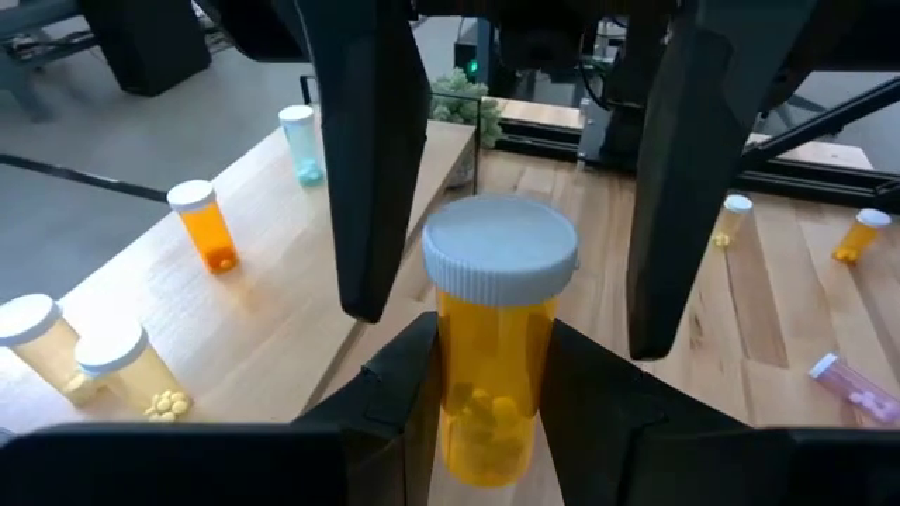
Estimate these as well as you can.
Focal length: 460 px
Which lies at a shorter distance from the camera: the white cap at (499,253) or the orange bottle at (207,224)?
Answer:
white cap
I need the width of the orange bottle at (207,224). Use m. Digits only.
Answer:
0.024
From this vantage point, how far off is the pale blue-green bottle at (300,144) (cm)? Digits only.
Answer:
36.9
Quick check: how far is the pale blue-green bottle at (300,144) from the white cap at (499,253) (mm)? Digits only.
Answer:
331
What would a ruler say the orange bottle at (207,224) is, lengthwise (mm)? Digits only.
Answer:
65
